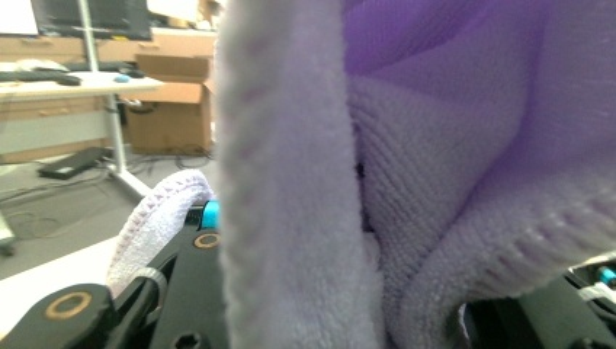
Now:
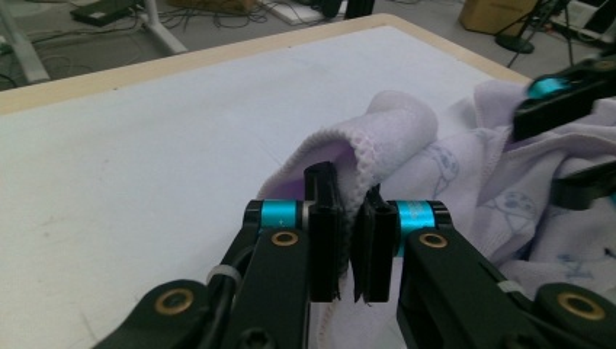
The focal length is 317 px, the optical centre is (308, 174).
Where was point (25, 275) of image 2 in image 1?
out of view
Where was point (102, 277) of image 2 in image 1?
out of view
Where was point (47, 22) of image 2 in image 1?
[12, 182]
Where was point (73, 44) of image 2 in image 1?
[38, 199]
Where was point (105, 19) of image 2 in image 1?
[71, 173]
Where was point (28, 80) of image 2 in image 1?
out of view
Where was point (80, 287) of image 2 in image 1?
out of view
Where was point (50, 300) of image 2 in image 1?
out of view
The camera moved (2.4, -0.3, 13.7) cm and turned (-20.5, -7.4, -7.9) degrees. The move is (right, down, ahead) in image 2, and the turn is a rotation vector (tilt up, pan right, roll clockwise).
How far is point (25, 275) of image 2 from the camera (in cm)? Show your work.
Same point in image 1: out of view, so can't triangulate
Depth ~ 16.4 cm
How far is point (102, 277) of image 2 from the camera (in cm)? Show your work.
Same point in image 1: out of view, so can't triangulate
Depth ~ 16.8 cm
